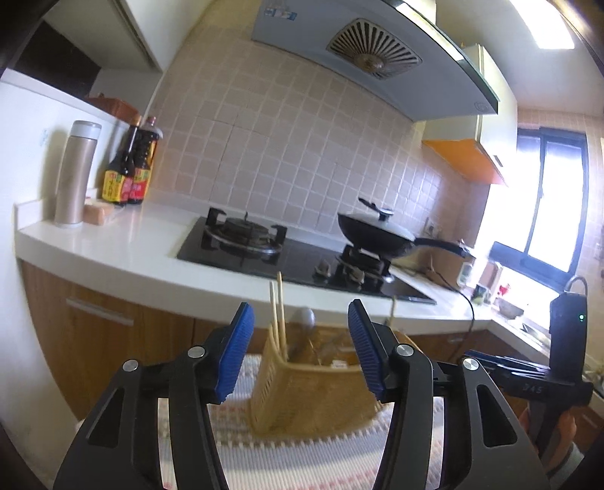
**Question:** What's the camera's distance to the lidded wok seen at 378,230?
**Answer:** approximately 25.7 in

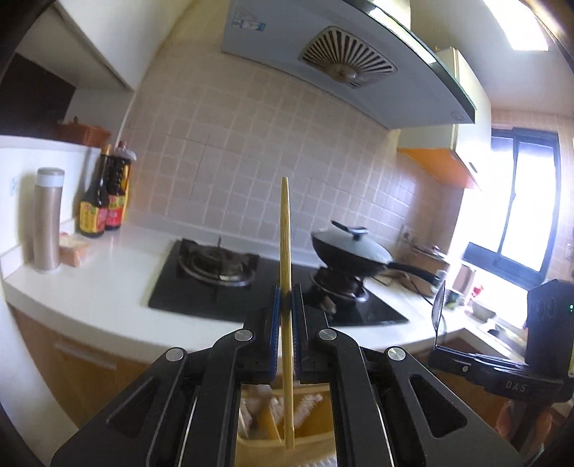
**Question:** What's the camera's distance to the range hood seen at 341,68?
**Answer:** approximately 23.0 in

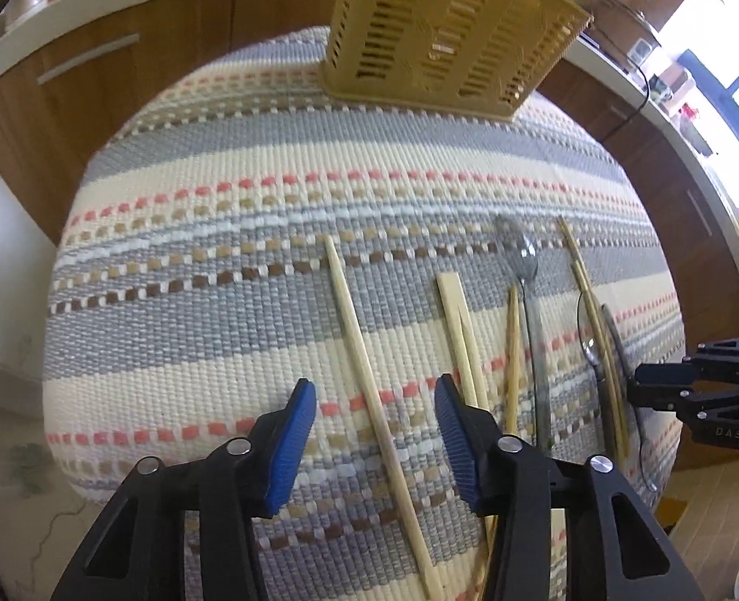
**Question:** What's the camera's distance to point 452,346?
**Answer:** approximately 6.2 in

